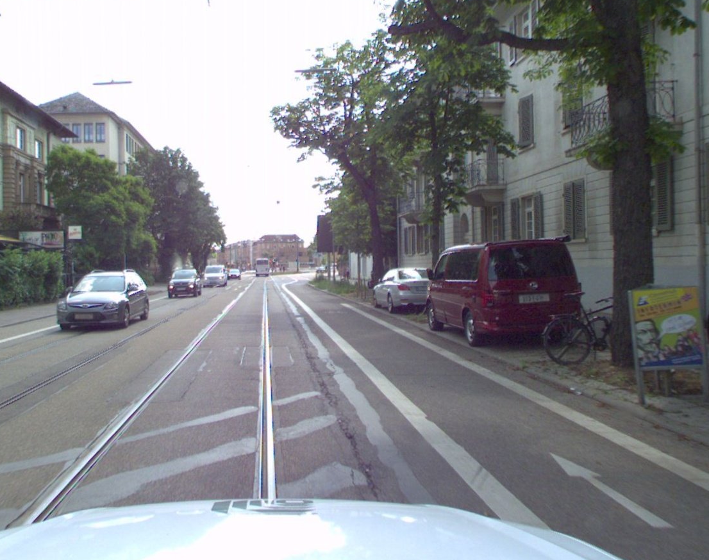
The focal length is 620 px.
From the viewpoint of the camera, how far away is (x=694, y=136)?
1457 cm

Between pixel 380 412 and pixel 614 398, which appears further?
pixel 614 398

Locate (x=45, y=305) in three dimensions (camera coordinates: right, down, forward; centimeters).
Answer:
(-1474, 123, 2759)

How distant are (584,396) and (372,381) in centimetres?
248

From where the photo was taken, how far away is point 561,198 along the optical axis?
2051cm

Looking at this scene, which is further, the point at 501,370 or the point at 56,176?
the point at 56,176

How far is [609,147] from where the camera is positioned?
897 cm

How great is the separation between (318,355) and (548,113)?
14.0m

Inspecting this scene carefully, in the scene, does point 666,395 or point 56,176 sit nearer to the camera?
point 666,395

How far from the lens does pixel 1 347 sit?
11630mm

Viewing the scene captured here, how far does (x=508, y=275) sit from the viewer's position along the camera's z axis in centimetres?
1184

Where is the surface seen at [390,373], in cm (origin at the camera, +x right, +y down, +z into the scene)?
(44, 133, 919)

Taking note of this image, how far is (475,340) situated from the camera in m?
12.3

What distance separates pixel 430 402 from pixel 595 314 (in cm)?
392

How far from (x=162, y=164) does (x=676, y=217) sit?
2316 inches

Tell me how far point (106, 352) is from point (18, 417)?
516cm

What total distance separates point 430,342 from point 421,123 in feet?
22.0

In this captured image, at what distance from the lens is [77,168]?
40.1m

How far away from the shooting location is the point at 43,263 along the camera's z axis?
90.2 feet

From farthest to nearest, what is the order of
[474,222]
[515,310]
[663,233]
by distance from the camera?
[474,222], [663,233], [515,310]

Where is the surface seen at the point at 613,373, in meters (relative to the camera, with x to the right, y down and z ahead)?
(3.23, 1.18, 8.74)

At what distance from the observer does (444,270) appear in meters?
14.2

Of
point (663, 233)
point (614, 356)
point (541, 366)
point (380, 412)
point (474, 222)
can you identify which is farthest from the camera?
point (474, 222)
